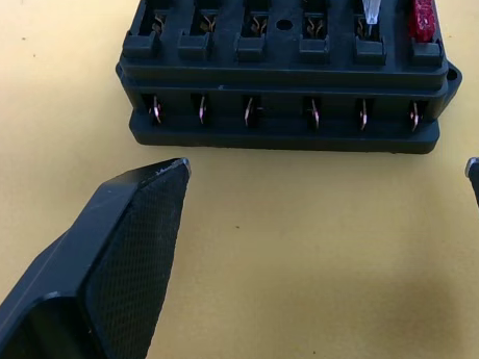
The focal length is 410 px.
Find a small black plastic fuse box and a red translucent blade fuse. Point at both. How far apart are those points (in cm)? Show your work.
Small black plastic fuse box: pixel (261, 65), depth ≈ 11.7 cm
Red translucent blade fuse: pixel (423, 18), depth ≈ 11.7 cm
Difference in the image plane ≈ 4.8 cm
Depth difference = 11.7 - 11.7 = 0.0 cm
Total distance = sqrt(difference in the image plane^2 + depth difference^2) = sqrt(4.8^2 + 0.0^2) = 4.8 cm
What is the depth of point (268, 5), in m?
0.13
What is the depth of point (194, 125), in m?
0.13
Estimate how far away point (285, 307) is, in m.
0.10
